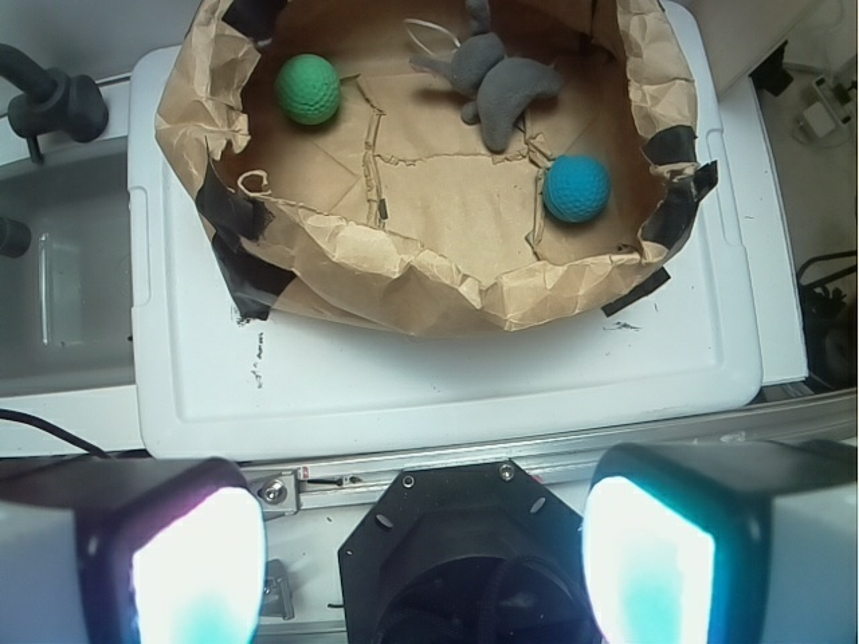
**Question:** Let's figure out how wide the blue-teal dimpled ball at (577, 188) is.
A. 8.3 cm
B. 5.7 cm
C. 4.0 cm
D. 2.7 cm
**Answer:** C. 4.0 cm

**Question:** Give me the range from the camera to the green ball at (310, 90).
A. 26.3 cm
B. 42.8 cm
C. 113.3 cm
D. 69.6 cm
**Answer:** A. 26.3 cm

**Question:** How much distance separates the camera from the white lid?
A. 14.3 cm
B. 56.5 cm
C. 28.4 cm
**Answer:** C. 28.4 cm

